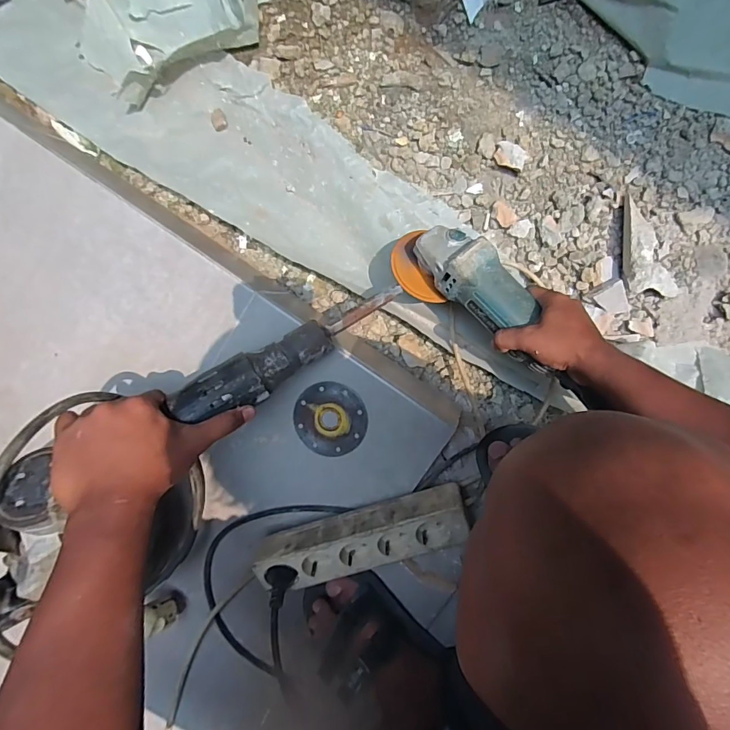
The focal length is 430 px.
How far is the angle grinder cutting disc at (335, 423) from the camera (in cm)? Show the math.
Edge pixels: (330, 381), (330, 457)
Real size ≈ 9.1 cm
Apparent size = 457 - 381 = 76 px
Distance from the camera = focal length × real size / apparent size = 430 × 9.1 / 76 = 51.5 cm
